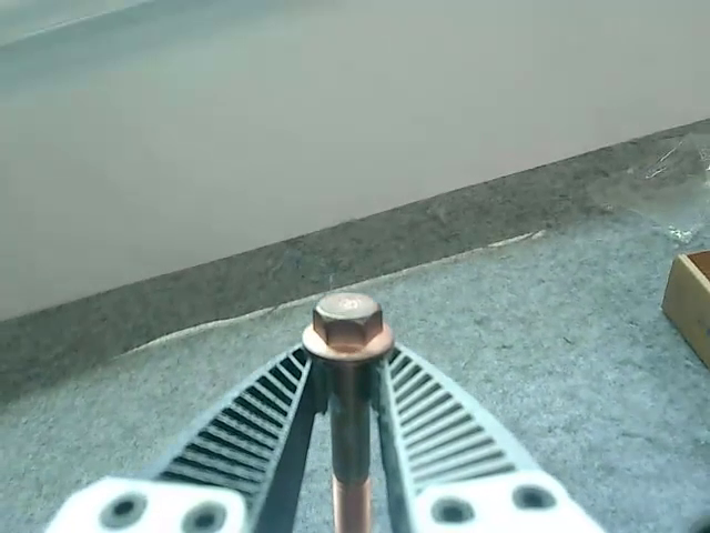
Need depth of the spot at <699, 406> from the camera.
roughly 0.296 meters

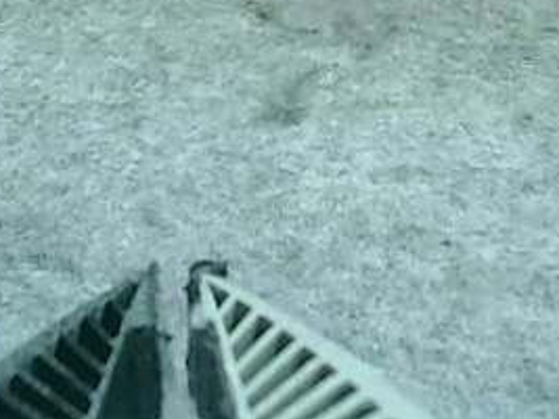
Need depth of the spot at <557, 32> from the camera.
roughly 0.300 meters

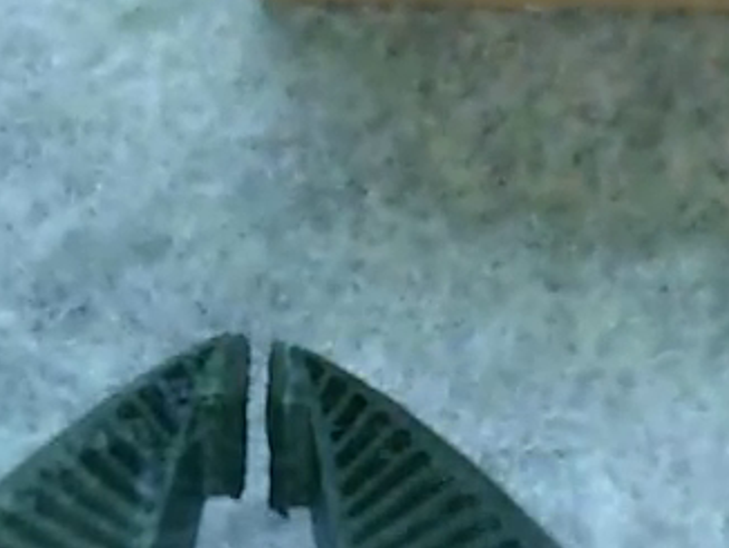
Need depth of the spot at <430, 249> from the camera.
roughly 0.139 meters

